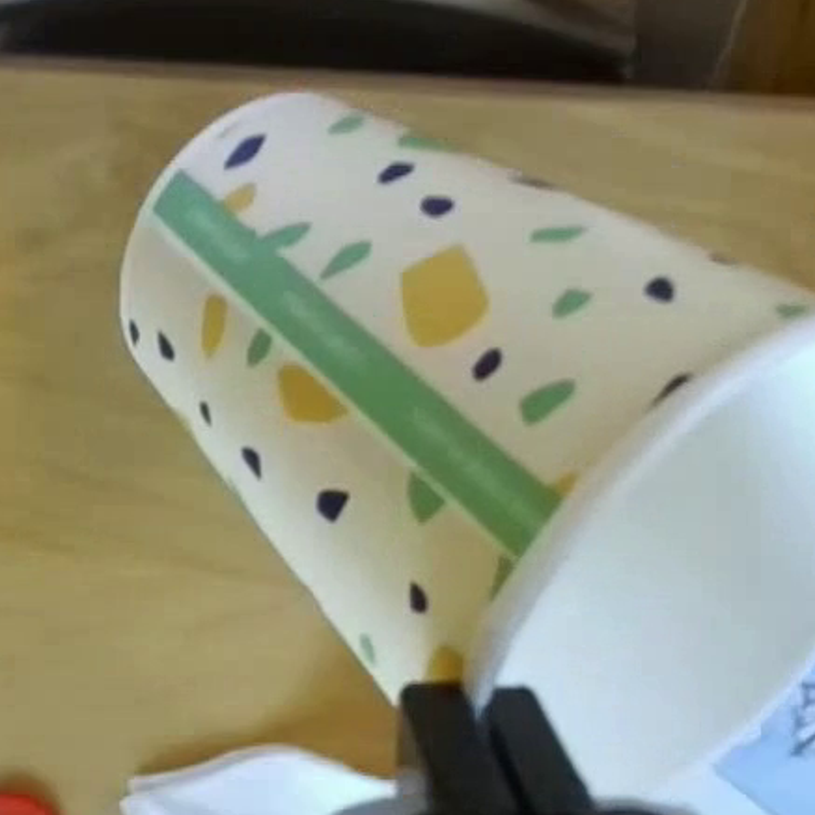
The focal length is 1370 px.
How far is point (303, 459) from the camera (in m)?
0.189
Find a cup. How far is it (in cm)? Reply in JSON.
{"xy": [575, 454], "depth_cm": 15.3}
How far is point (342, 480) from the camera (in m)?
0.181
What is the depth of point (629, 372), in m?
0.155
